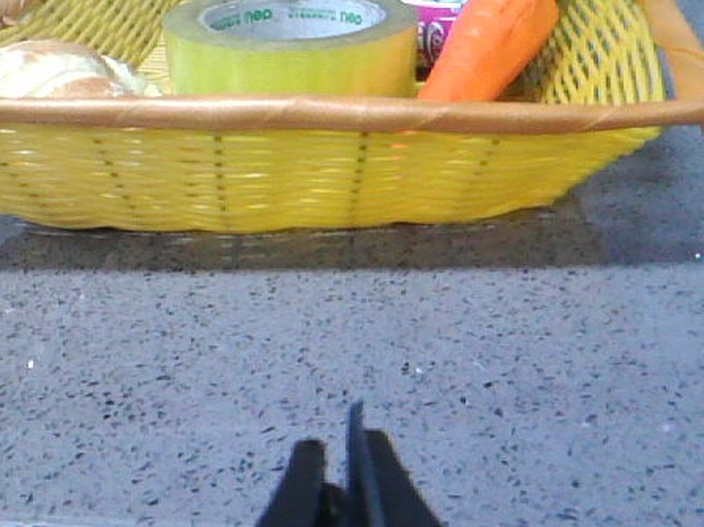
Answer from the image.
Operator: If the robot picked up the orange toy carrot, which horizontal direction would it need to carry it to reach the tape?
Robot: left
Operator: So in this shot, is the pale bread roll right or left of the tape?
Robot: left
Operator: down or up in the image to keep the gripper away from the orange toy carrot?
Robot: down
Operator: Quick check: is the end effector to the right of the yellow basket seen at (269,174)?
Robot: yep
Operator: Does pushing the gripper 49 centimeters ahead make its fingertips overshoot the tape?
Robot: yep
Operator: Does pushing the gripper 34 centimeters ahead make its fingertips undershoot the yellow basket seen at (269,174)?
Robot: nope
